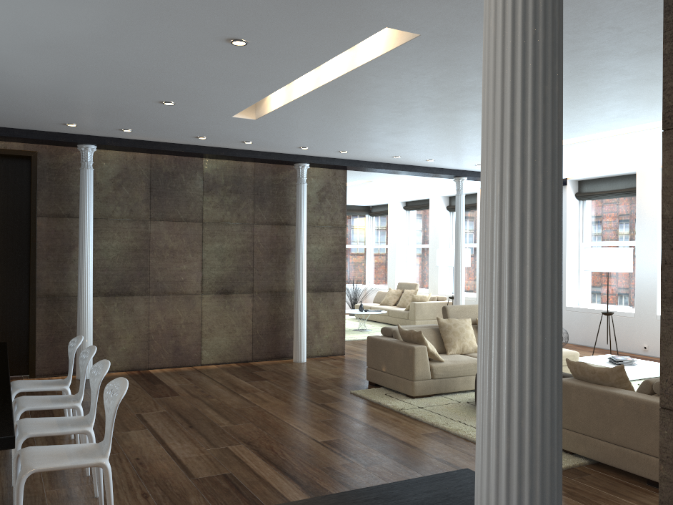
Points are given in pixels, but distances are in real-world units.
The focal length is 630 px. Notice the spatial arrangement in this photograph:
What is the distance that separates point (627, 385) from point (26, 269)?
22.9 feet

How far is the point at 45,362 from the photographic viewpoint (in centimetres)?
792

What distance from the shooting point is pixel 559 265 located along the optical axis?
1270 millimetres

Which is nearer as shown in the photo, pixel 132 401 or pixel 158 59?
pixel 158 59

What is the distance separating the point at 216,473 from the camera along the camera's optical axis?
4513 millimetres

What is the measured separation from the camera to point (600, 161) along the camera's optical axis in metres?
9.35

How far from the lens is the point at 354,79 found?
515cm

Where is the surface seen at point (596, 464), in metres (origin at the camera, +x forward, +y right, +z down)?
(4.79, 1.97, 1.61)

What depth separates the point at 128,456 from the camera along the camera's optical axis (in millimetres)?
4878

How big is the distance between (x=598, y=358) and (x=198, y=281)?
18.4ft

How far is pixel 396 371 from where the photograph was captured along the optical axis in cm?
711

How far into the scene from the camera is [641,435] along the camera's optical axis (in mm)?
4390

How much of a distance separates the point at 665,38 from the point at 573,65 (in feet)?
8.39

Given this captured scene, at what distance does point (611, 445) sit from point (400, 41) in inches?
128

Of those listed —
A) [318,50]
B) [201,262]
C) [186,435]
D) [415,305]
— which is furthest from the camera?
[415,305]

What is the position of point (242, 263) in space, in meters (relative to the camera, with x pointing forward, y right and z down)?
(9.13, -1.35, 0.16)

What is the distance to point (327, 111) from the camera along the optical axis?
6346 millimetres

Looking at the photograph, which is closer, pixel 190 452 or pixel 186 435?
pixel 190 452

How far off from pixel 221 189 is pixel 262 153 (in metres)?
0.79

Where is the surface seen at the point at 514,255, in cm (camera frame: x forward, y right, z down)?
(124, 35, 0)

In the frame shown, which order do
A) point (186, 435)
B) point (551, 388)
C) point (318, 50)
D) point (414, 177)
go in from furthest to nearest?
point (414, 177), point (186, 435), point (318, 50), point (551, 388)

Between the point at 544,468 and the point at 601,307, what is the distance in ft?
36.0
